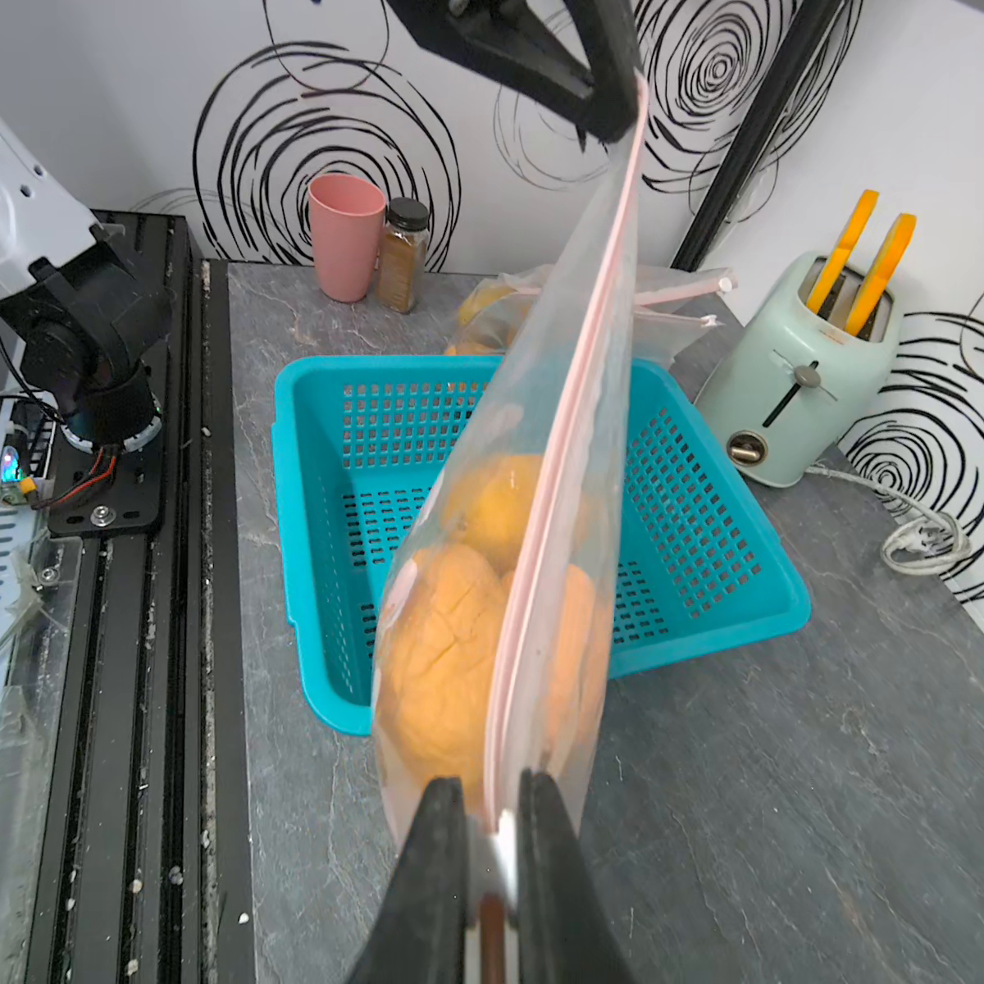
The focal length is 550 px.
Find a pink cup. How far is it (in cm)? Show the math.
Location: (347, 199)
Opposite edges: (311, 237), (380, 237)
Size in pixels = 380 - 311 = 69 px
Physical size: about 7.2 cm
Depth = focal length * physical size / size in pixels = 550 * 7.2 / 69 = 57.4 cm
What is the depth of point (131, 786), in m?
0.326
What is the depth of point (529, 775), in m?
0.091
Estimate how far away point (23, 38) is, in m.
0.506
